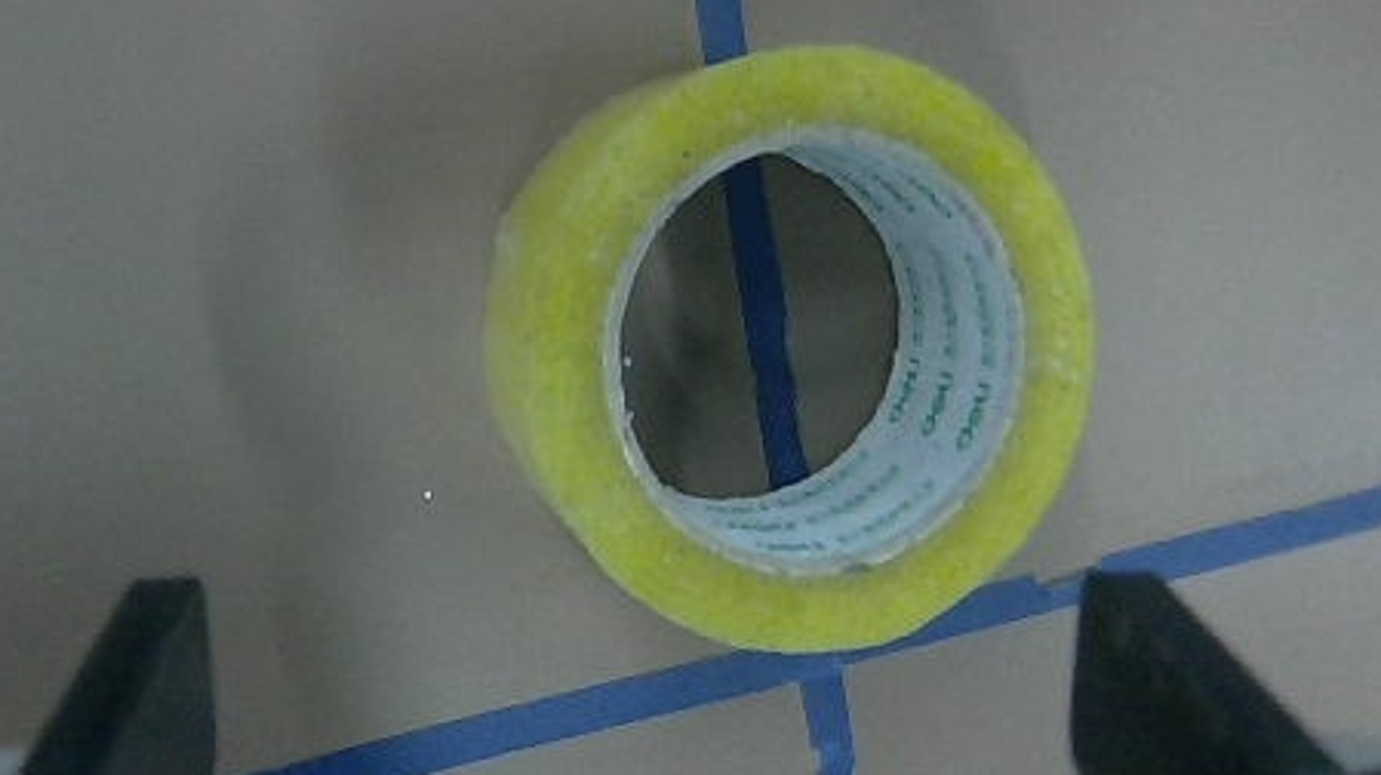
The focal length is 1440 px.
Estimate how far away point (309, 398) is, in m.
0.296
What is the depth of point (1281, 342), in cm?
33.8
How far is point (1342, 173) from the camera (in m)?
0.338
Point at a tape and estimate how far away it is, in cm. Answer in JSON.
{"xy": [828, 561], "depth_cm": 27.2}
